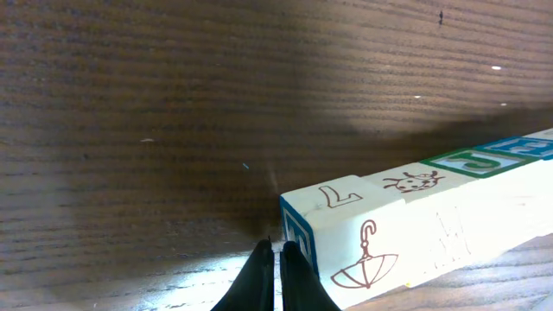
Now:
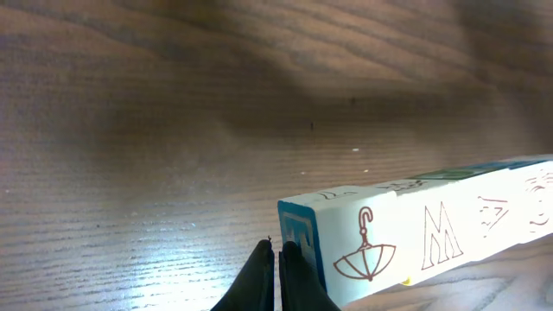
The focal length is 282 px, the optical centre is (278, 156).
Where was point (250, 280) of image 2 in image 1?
on the gripper
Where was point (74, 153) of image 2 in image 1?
[32, 13]
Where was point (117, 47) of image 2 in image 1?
out of view
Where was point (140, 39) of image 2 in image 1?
out of view
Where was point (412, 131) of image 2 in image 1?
out of view
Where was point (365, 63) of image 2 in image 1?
out of view
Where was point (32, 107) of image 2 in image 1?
out of view
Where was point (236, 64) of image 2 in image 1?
out of view
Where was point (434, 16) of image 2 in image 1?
out of view
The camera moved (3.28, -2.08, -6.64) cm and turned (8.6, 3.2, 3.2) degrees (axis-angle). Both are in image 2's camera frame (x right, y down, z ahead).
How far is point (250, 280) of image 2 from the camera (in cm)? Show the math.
Match in image 1: it moves with the camera, so can't triangulate
Depth by eye ≈ 6.6 cm
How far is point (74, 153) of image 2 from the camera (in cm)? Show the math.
Match in image 1: (32, 13)
Lens distortion: small
Corrected for the turn = (32, 13) rotated by (-8.6, -3.2, -3.2) degrees = (12, 71)
Parallax in y = 71 - 153 = -82 px
Pixels from centre = 71 - 156 = -85 px
Depth = (focal length * move down - pixels from centre * move ahead) / parallax = (282 * (-2.08) - (-85) * (-6.64)) / (-82) = (-586.56 - 564.4) / (-82) = -1150.96 / (-82) = 14.0 cm
